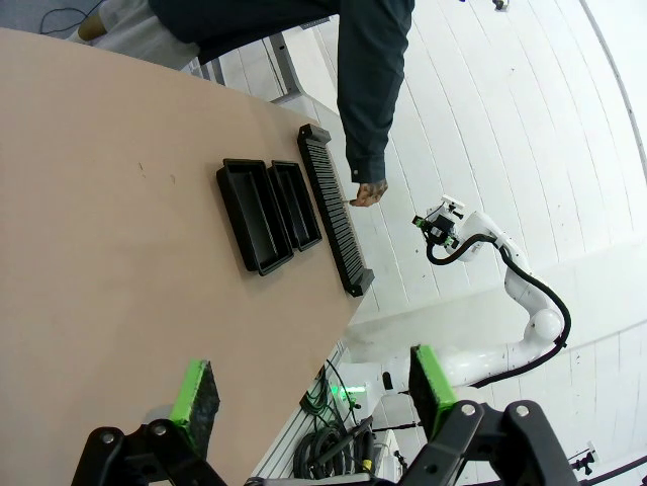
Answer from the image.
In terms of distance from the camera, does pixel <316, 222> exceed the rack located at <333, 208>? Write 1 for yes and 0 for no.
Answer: 0
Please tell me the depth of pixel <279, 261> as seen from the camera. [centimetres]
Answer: The z-distance from the camera to pixel <279, 261> is 62.3 centimetres.
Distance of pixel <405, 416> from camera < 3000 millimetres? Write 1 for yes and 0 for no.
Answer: 1
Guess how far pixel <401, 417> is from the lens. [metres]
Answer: The range from the camera to pixel <401, 417> is 2.168 metres.
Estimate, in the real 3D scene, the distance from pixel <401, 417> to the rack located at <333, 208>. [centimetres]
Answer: A string stretched from pixel <401, 417> to the rack located at <333, 208> would measure 175.0 centimetres.
